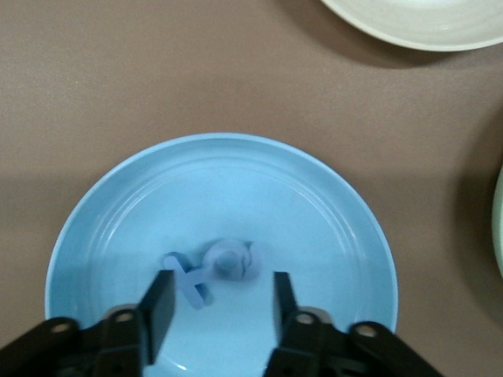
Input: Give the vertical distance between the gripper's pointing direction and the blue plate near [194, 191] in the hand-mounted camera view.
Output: Up 47 mm.
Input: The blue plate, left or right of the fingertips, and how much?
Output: Left 19 mm.
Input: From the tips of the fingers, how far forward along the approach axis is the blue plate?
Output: 39 mm.
